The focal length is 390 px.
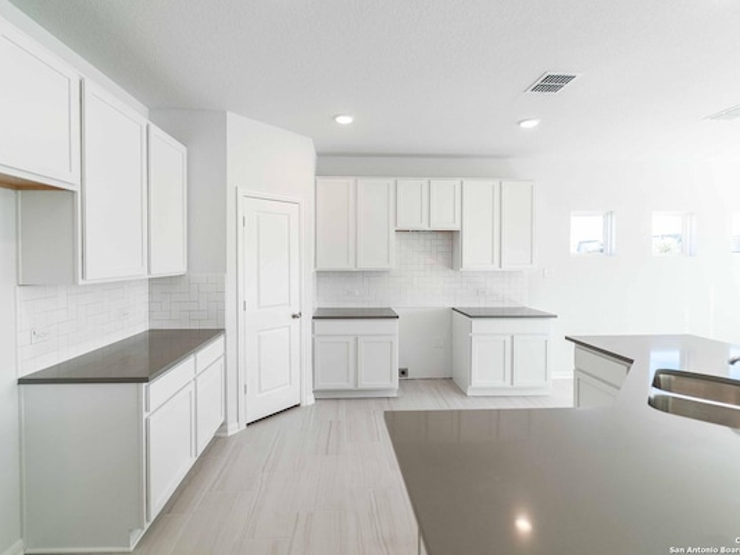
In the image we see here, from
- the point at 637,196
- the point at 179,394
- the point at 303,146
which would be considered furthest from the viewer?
the point at 637,196

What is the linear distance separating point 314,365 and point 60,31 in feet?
10.4

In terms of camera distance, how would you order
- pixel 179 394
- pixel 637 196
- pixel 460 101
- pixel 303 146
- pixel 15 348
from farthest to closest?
pixel 637 196 > pixel 303 146 > pixel 460 101 > pixel 179 394 > pixel 15 348

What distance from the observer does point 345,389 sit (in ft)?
13.2

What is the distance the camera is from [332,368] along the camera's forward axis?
401cm

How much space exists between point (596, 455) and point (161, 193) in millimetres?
2832

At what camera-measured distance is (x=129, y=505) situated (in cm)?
186

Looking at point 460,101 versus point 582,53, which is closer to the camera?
point 582,53

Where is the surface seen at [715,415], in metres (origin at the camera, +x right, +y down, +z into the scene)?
(1.48, 0.59, 1.74)

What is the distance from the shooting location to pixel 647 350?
2.37 meters

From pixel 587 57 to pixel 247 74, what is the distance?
211cm

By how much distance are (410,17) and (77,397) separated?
8.21 feet

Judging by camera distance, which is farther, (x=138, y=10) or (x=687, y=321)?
(x=687, y=321)

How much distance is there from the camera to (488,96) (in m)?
2.94

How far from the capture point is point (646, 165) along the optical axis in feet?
16.1

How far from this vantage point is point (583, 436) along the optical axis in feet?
4.10

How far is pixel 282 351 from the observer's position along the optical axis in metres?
3.60

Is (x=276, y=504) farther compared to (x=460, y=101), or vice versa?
(x=460, y=101)

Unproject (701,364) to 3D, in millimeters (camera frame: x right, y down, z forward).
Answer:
(1720, 451, 2100)

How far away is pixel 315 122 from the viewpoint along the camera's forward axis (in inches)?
136

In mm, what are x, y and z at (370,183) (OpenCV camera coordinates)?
(-10, -1036, 4304)

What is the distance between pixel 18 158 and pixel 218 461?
87.4 inches

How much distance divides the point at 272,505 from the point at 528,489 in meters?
1.84
